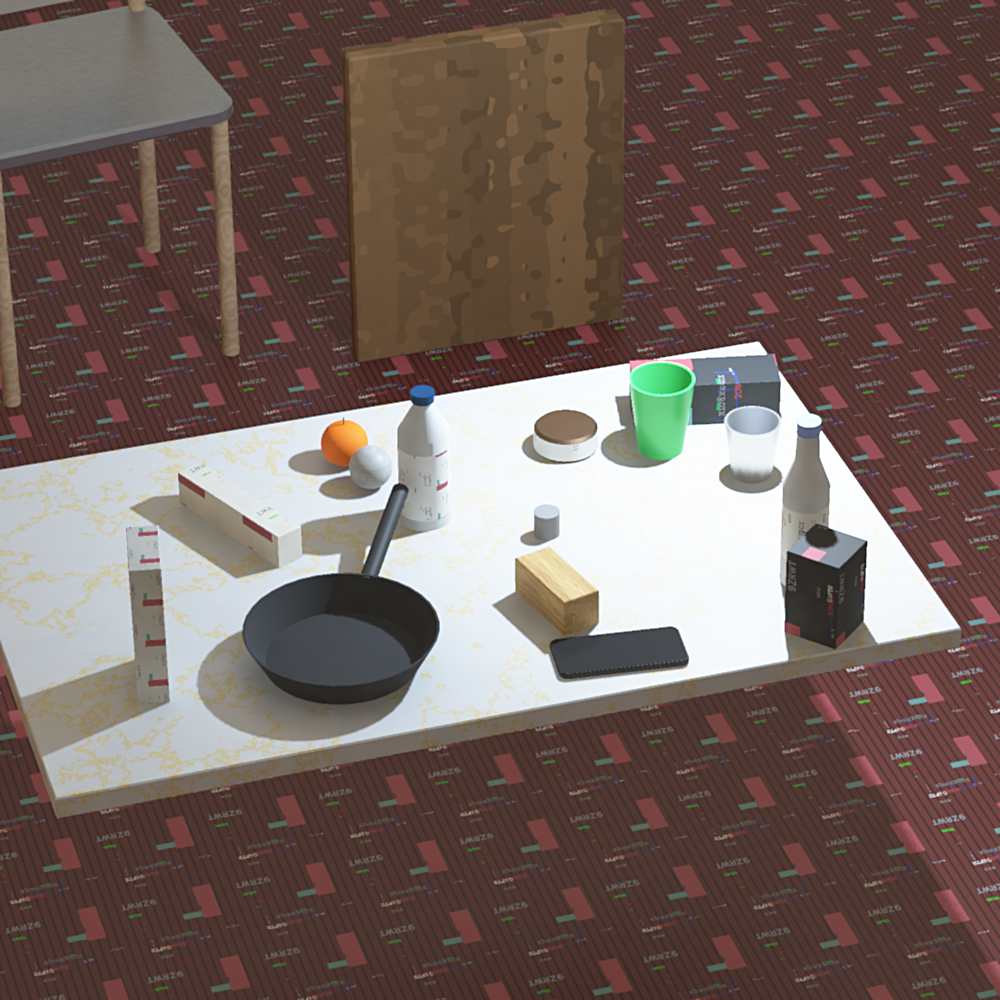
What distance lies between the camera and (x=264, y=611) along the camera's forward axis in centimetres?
498.4

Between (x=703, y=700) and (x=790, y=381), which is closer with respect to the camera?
(x=703, y=700)

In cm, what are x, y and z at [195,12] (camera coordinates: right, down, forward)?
(-58.3, -93.3, 780.0)

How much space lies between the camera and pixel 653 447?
5.314 metres

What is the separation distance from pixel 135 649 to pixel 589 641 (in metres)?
0.557

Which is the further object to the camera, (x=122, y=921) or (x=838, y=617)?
(x=122, y=921)

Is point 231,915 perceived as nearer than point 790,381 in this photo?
Yes

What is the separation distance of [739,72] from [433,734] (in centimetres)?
297.7

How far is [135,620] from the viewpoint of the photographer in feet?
15.795

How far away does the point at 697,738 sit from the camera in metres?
5.826

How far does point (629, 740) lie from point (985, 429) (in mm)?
1017

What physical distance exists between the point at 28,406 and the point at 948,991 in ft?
6.585

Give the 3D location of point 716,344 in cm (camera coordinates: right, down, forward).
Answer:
(35.8, -25.7, 674.5)

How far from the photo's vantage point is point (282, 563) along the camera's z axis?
5123 millimetres

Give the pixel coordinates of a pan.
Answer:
(344, 628)

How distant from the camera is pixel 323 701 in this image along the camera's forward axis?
4872 millimetres

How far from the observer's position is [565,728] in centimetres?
585.0

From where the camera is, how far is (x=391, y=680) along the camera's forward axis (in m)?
4.858
